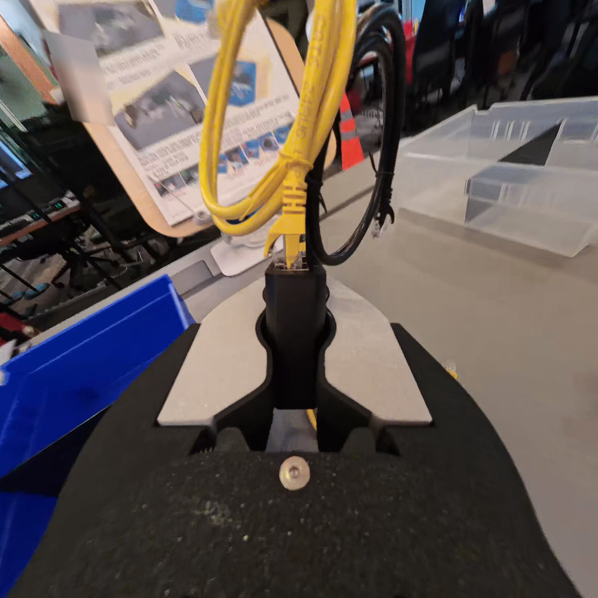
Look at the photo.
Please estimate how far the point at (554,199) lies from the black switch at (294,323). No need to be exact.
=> 35 cm
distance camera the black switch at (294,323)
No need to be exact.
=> 9 cm
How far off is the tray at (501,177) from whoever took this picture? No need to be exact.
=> 30 cm
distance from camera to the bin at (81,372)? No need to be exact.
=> 34 cm
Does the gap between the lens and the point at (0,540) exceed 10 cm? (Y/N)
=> Y
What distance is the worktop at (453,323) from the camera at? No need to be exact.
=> 28 cm
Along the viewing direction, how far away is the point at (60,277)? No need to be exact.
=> 272 cm
